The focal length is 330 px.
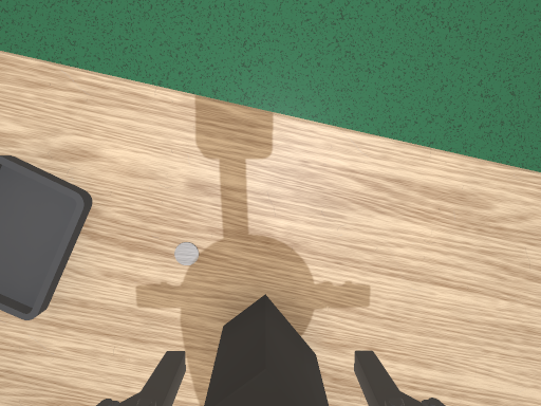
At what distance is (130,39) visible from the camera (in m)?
1.022

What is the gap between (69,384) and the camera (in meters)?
0.278

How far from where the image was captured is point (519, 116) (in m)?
1.076

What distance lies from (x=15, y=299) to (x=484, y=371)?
38.8 centimetres

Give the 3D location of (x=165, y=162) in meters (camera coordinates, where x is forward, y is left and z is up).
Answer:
(0.252, 0.079, 0.031)

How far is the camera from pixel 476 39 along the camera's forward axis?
3.406 feet

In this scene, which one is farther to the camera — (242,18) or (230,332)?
(242,18)

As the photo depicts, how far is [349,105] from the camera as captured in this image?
3.483 ft

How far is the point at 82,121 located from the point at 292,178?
16.1cm

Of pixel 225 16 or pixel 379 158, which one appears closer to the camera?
pixel 379 158

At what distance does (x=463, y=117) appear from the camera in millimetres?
1073

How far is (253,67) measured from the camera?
3.410ft

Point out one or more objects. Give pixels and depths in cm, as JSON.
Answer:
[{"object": "coin", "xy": [186, 253], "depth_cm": 26.0}, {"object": "box", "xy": [264, 363], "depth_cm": 18.1}, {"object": "tray", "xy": [35, 234], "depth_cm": 25.5}]

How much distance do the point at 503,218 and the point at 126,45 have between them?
110.3cm

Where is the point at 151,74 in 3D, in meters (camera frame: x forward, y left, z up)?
(1.038, 0.370, 0.400)

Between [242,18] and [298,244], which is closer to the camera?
[298,244]

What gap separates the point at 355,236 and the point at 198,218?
124mm

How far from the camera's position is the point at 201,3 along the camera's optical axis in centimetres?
101.0
